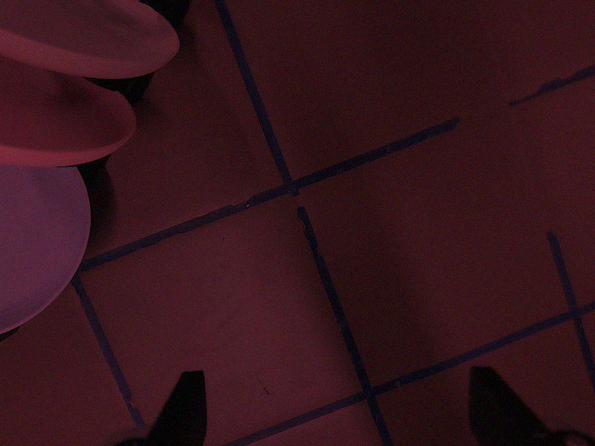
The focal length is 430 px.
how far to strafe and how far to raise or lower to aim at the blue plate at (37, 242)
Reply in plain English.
27.1 cm left and 1.2 cm up, roughly.
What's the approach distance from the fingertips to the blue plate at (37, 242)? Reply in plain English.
The blue plate at (37, 242) is 26.5 cm ahead.
